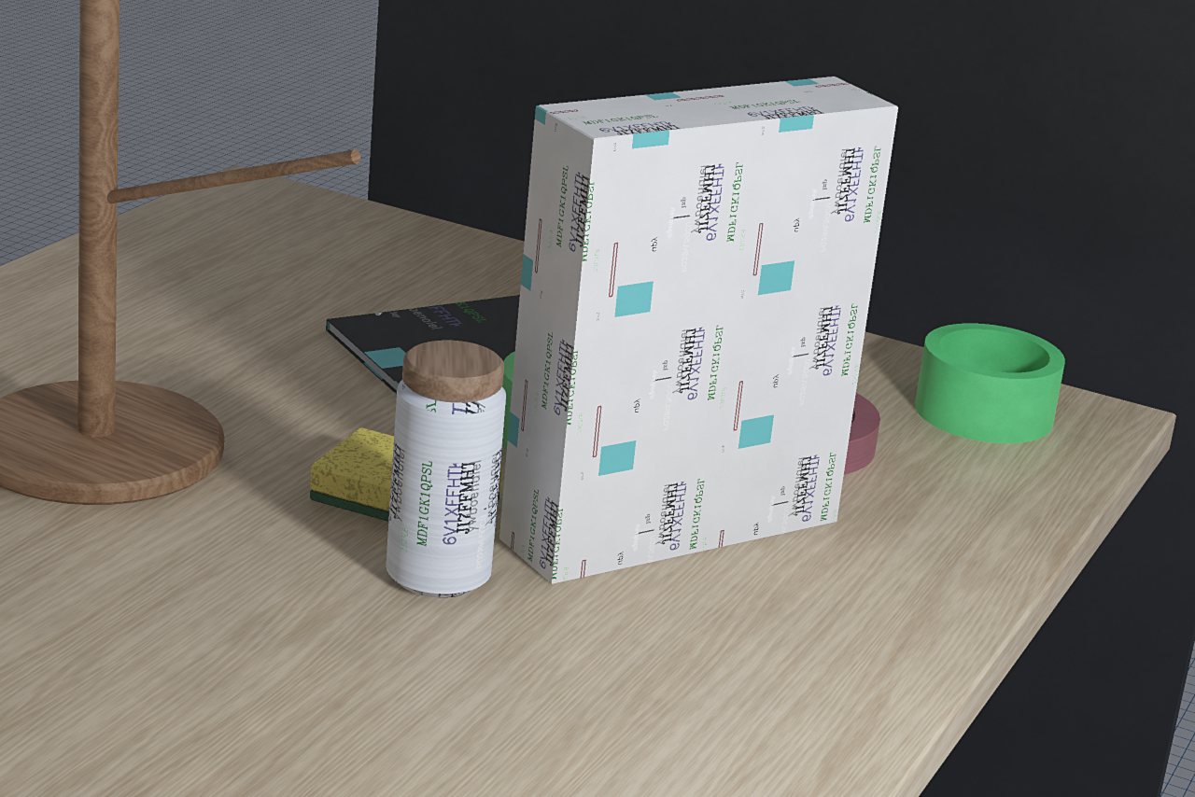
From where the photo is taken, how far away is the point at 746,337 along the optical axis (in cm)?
139.6

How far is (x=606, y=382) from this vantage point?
135.2 centimetres

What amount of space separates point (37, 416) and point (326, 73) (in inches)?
149.53

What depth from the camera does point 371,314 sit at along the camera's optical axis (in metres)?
1.72

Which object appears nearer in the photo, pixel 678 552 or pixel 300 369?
pixel 678 552

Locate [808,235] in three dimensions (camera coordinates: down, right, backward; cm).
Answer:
(-9.4, 12.2, -139.1)

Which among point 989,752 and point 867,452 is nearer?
point 867,452

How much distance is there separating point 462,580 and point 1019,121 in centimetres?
78.6

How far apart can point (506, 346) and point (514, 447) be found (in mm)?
288

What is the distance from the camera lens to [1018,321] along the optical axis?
6.549 feet

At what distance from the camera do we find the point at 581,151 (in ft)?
4.24

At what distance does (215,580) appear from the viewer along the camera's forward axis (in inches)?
53.49

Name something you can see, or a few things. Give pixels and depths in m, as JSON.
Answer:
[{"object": "jar", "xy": [445, 468], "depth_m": 1.325}]

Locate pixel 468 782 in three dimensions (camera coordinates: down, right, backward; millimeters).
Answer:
(191, -64, -1196)

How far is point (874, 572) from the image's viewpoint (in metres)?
1.44

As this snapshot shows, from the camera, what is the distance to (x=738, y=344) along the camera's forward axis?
4.576 feet

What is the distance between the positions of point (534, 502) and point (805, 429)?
0.18 meters

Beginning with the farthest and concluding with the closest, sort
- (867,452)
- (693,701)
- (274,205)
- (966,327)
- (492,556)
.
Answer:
(274,205) > (966,327) > (867,452) > (492,556) > (693,701)
